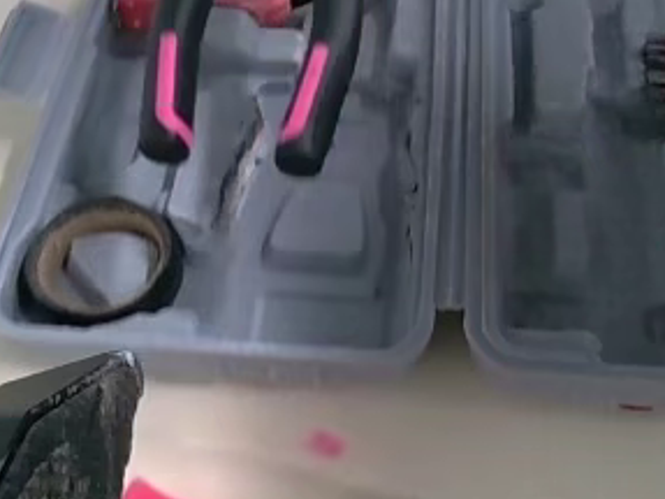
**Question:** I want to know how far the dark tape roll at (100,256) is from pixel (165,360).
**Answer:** 4 cm.

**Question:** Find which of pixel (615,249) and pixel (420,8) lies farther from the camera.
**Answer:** Pixel (420,8).

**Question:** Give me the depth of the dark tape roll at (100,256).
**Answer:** 25 cm.

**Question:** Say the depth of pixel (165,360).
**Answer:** 23 cm.

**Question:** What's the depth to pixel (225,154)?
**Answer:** 28 cm.

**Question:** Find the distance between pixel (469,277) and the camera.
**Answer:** 24 cm.

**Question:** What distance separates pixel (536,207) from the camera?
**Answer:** 26 cm.

